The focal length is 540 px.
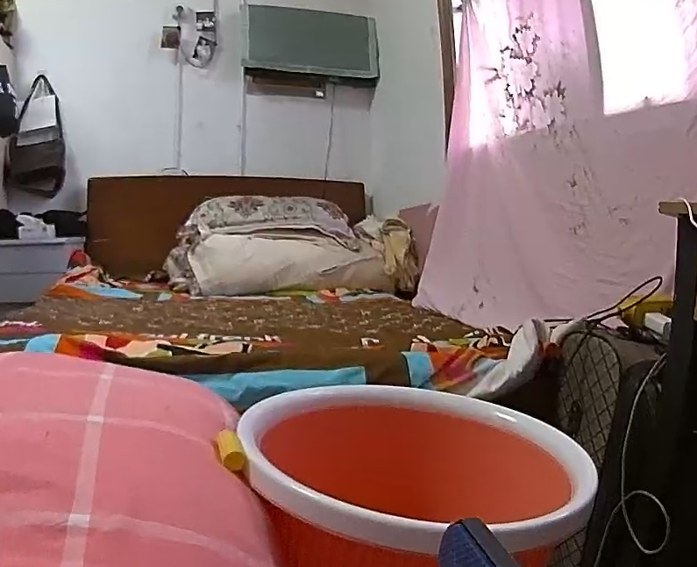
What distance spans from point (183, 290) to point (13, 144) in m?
1.27

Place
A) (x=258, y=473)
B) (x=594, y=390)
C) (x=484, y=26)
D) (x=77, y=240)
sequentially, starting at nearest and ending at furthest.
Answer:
(x=258, y=473)
(x=594, y=390)
(x=484, y=26)
(x=77, y=240)

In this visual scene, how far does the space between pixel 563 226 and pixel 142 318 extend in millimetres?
1232

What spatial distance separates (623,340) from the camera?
2.781 ft

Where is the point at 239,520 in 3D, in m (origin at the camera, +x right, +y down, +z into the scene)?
(-0.054, 0.125, 0.263)

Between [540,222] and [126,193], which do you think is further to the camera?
[126,193]

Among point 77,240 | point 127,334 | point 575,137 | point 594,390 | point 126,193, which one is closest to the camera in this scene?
point 594,390

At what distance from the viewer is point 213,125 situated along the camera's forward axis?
2.74 m

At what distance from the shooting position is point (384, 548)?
10.18 inches

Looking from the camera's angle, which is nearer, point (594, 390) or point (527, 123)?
point (594, 390)

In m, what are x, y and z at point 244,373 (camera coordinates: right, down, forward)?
(-0.156, 0.135, 0.792)

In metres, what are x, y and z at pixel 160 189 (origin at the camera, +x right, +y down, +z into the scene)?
(-0.919, -0.492, 2.577)

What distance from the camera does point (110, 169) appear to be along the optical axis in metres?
2.60

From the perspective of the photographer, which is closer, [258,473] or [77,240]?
[258,473]

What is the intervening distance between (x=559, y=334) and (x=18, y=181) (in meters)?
2.58

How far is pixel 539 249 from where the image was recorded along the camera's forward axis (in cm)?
152.4

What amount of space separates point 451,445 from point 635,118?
1070mm

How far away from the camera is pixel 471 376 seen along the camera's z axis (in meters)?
0.87

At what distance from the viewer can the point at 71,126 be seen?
2515mm

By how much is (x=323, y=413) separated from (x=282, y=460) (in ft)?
0.26

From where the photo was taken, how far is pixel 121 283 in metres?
2.28

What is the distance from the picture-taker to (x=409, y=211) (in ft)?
8.31

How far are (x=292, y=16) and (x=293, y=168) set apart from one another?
34.60 inches
